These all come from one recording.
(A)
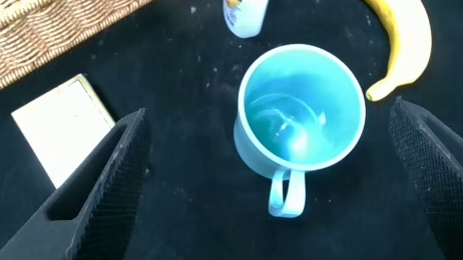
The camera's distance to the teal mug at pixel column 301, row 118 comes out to 26 centimeters.
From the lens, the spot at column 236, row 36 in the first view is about 31 centimeters away.
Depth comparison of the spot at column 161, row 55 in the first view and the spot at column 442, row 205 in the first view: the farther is the spot at column 161, row 55 in the first view.
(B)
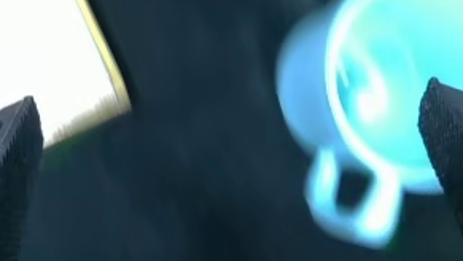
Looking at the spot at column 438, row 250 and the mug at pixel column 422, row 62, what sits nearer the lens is the mug at pixel column 422, row 62.
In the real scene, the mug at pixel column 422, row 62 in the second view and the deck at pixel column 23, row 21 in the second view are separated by 19 centimeters, point to point.
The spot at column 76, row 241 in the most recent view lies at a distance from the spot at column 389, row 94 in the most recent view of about 18 centimeters.
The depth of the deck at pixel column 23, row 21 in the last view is 24 centimeters.
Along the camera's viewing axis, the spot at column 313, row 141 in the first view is 26 centimeters out.
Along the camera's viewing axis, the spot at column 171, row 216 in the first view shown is 26 centimeters out.
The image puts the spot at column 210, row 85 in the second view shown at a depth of 27 centimeters.
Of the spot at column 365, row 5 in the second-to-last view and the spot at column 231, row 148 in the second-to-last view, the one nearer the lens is the spot at column 231, row 148 in the second-to-last view.
